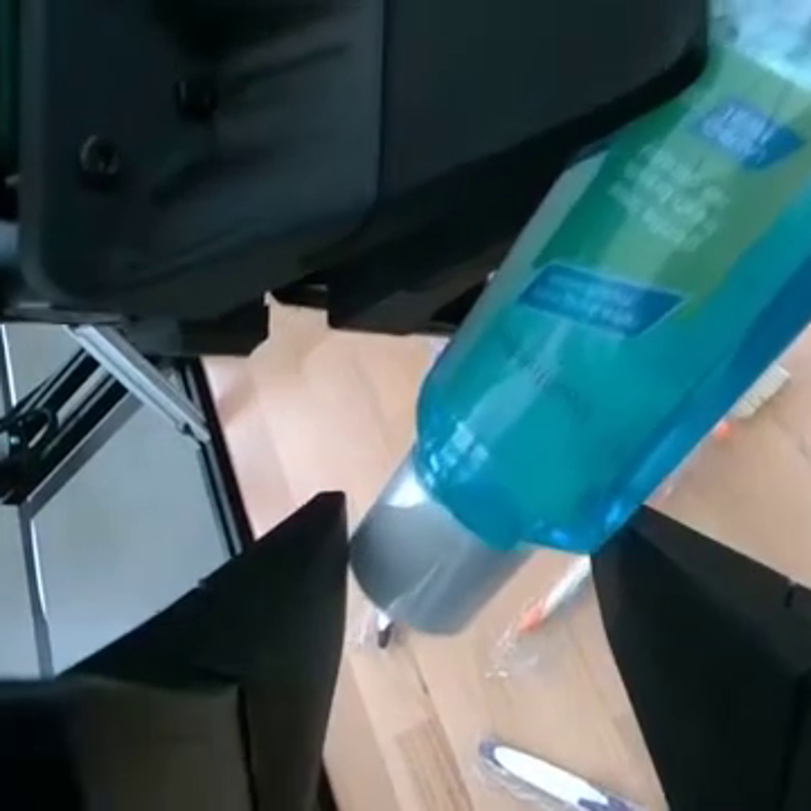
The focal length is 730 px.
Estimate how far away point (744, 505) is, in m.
0.335
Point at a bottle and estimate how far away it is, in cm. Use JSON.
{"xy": [706, 226], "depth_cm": 6.9}
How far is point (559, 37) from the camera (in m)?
0.072
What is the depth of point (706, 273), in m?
0.070
